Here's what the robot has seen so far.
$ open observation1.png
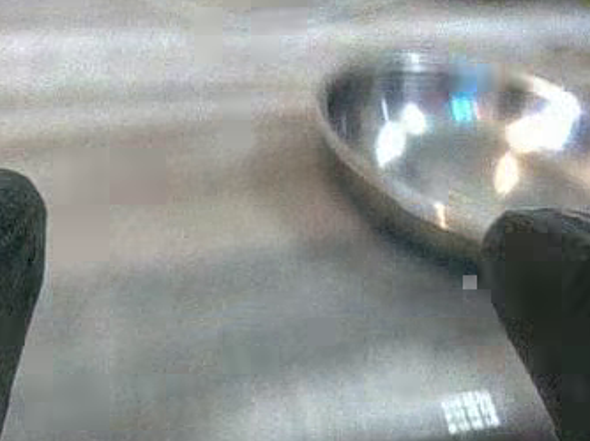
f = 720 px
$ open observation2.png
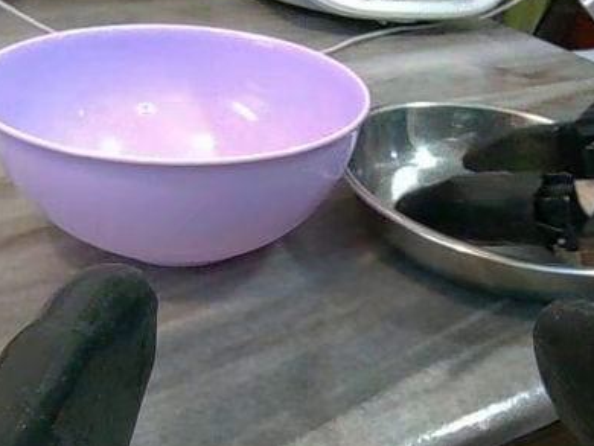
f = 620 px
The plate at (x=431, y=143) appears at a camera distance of 32.5 cm.
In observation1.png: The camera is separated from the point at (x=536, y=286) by 9.8 cm.
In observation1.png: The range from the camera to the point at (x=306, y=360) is 22.0 cm.
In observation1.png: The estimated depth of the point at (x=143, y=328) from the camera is 21.5 cm.
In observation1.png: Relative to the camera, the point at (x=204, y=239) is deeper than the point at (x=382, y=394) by 4.0 cm.
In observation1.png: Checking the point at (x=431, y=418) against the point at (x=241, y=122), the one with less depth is the point at (x=431, y=418).
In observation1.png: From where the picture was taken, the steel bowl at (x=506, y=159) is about 33.0 cm away.
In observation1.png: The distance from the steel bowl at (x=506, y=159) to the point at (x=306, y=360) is 15.9 cm.
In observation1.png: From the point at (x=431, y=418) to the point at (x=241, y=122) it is 16.9 cm.
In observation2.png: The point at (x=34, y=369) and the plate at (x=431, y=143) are 28.2 cm apart.
